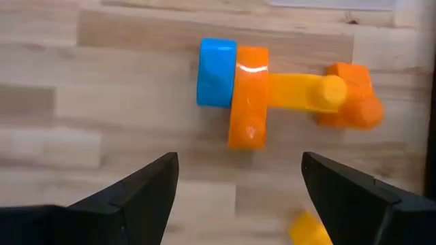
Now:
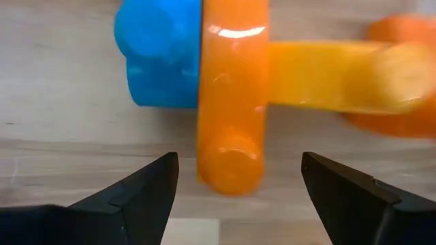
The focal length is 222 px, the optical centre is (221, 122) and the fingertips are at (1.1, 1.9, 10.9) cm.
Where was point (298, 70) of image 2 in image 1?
[284, 86]
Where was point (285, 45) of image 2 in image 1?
[278, 74]
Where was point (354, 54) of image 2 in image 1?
[311, 80]
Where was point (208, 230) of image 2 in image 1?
[227, 194]
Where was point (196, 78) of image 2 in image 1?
[231, 90]
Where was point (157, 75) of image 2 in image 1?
[214, 87]
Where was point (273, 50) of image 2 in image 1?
[272, 78]
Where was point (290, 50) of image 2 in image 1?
[281, 76]
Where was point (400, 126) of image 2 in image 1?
[340, 121]
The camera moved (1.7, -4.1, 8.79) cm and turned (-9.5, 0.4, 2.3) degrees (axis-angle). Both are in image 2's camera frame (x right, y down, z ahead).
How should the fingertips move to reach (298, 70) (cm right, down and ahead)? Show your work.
Same point in image 1: (284, 86)
Lens distortion: small
Corrected for the turn = (284, 86) rotated by (9.5, -0.4, -2.3) degrees = (283, 44)
Shift in y = 44 - 70 = -26 px
Pixels from centre = 44 - 122 = -78 px
Depth = (focal length × move down - pixels from centre × move ahead) / shift = (222 × (-4.1) - (-78) × 8.79) / (-26) = (-910.2 - (-685.62)) / (-26) = -224.58 / (-26) = 8.6 cm
Right of the camera = (x - centre x) × depth / focal length = (298 - 221) × 8.6 / 222 = 3.0 cm
Down from the camera = (y - centre y) × depth / focal length = (70 - 122) × 8.6 / 222 = -2.0 cm
Offset = (right, down, depth) - fingertips = (3.0, -2.0, 8.6) - (1.1, 1.9, 10.9) = (1.9, -3.9, -2.3) cm
Is that point where the fingertips would close? no
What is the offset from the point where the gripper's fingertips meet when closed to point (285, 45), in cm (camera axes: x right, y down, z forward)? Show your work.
Same point in image 1: (278, 74)
Lens distortion: small, but there's too little parallax to triangulate reliably
Depth by eye ≈ 9.5 cm
Right of the camera = (x - centre x) × depth / focal length = (285 - 221) × 9.5 / 222 = 2.7 cm
Down from the camera = (y - centre y) × depth / focal length = (45 - 122) × 9.5 / 222 = -3.3 cm
Offset = (right, down, depth) - fingertips = (2.7, -3.3, 9.5) - (1.1, 1.9, 10.9) = (1.6, -5.2, -1.4) cm
Is that point where the fingertips would close? no
